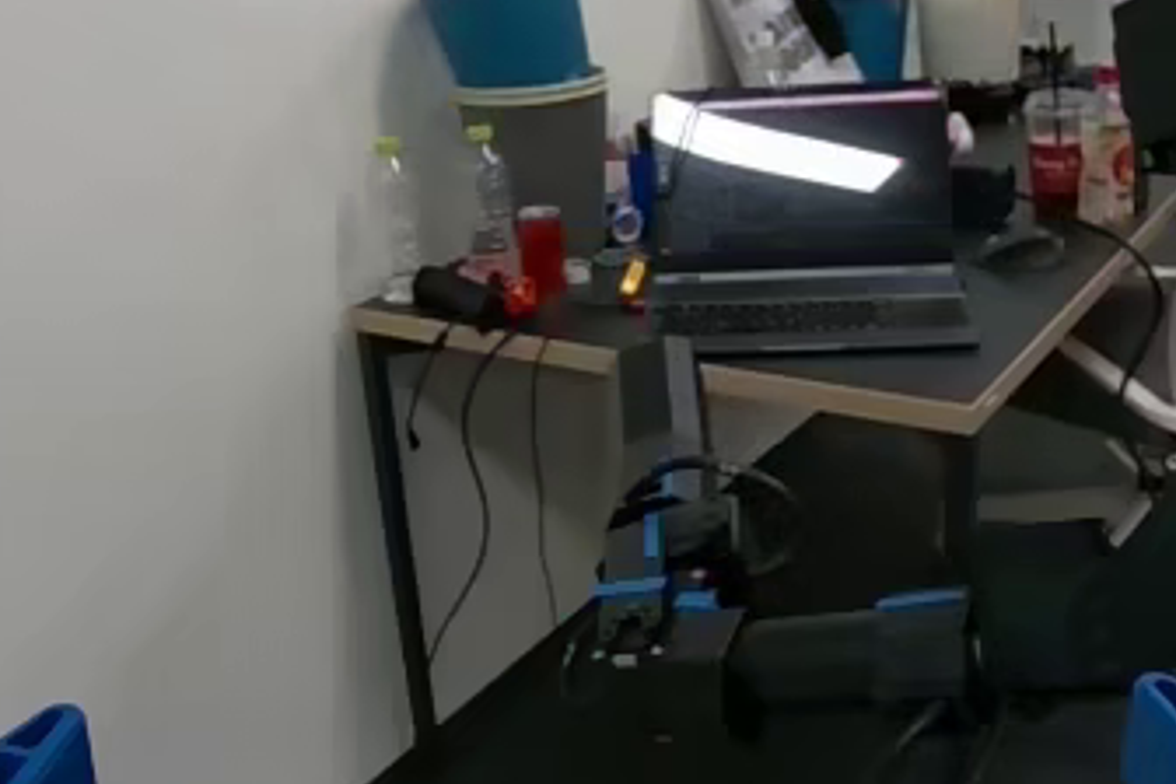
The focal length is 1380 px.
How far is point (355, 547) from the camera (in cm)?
178.8
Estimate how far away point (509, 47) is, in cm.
170.5
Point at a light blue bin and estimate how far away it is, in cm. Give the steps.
Position in the image: (512, 19)
Endpoints: (438, 33), (579, 9)
Size in pixels = sqrt((579 - 438)**2 + (33 - 9)**2) = 143 px
Actual size ~ 18.1 cm
Distance = focal length * actual size / size in pixels = 1380 * 18.1 / 143 = 174.7 cm
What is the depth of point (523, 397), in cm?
203.6
